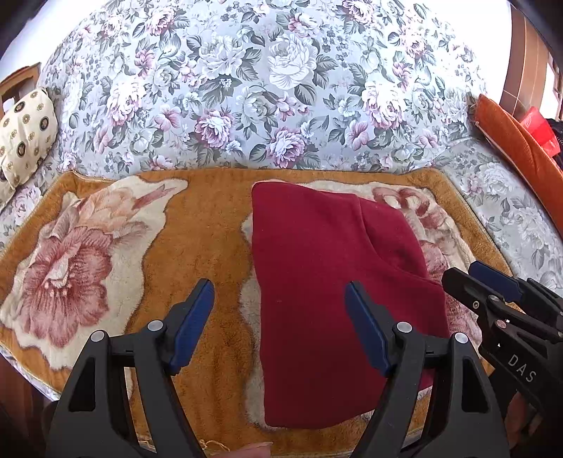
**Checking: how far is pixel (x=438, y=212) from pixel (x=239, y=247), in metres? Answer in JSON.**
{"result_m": 0.378}

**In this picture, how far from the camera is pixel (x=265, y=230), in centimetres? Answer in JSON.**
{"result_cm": 22.4}

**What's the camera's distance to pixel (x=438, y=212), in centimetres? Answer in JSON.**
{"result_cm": 34.6}

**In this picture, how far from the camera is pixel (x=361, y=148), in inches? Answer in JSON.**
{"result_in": 16.8}

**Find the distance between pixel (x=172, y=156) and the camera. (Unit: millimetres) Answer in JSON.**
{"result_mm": 415}

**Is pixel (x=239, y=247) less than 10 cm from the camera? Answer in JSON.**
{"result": false}

